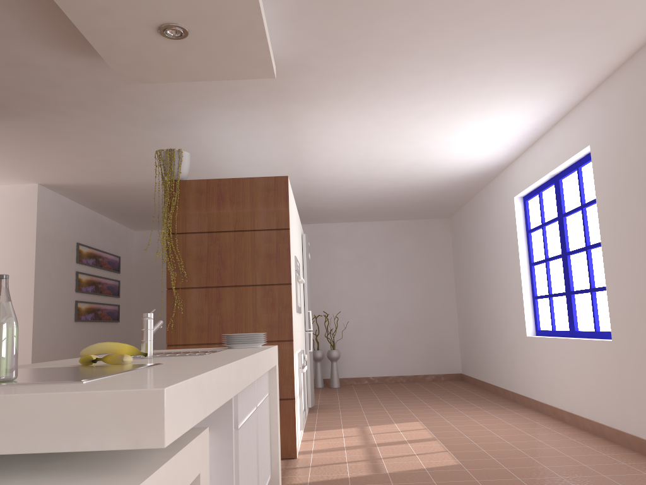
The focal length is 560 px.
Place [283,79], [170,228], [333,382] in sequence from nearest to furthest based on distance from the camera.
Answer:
[283,79] → [170,228] → [333,382]

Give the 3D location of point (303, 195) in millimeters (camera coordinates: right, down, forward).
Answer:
(-246, -581, 6920)

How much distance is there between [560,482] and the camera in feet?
9.99

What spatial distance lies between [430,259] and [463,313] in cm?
101

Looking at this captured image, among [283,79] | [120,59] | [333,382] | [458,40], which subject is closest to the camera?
[120,59]

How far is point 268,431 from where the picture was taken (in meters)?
2.81

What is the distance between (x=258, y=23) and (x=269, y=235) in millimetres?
1684

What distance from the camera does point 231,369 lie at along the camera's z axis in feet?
5.31

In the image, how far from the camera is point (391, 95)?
398 centimetres

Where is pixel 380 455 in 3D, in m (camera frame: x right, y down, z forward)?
(0.40, 1.46, 3.86)

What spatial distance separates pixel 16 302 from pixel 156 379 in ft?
17.6

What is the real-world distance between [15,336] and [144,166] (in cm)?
447

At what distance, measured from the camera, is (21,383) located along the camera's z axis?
1.15 metres

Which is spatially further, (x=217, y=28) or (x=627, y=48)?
(x=627, y=48)

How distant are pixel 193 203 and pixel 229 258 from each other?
497 millimetres

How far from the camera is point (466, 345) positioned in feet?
26.7

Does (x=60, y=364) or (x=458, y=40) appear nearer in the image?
(x=60, y=364)

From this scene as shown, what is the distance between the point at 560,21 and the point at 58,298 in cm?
563

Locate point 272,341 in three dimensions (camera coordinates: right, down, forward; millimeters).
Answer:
(-356, 701, 3974)

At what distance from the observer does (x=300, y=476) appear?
3384 millimetres

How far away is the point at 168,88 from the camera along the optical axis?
3.73 m

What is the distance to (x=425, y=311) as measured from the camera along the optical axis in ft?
28.4

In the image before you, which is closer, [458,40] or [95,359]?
[95,359]
